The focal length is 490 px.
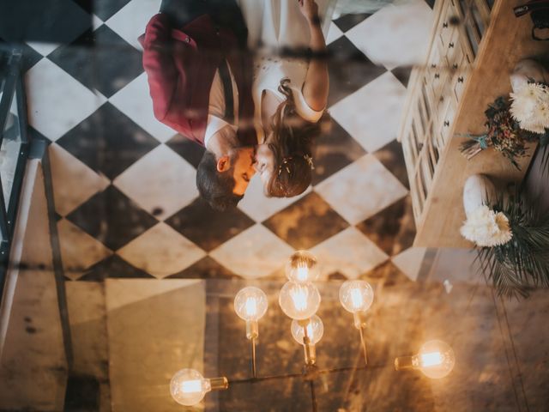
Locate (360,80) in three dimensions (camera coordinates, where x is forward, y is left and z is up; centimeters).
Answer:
(223, -39, 57)

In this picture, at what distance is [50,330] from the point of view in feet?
8.86

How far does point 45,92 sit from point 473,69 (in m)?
1.83

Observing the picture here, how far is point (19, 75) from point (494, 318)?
9.56 ft

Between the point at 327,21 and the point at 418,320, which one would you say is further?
the point at 418,320

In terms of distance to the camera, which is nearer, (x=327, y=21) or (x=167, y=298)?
(x=327, y=21)

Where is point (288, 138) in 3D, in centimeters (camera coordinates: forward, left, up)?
(229, -7, 31)

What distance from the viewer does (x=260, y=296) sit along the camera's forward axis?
234cm

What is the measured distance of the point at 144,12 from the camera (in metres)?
2.00

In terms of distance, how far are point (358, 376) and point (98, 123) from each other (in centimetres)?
208

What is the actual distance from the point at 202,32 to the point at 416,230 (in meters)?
1.61

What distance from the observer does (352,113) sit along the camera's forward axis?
7.61ft

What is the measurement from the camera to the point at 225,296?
117 inches

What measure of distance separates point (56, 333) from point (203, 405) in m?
0.93

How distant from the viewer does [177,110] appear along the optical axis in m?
2.17

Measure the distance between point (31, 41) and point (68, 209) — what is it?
2.82ft

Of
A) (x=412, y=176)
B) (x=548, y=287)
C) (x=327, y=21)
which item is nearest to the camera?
(x=327, y=21)

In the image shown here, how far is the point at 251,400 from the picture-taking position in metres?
2.94

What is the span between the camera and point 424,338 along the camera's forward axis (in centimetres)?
309

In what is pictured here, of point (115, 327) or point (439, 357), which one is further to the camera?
point (115, 327)

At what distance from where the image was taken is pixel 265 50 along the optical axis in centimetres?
209

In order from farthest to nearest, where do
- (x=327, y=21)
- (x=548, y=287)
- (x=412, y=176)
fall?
(x=548, y=287), (x=412, y=176), (x=327, y=21)

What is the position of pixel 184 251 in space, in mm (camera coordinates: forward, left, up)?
(2752, 506, -252)
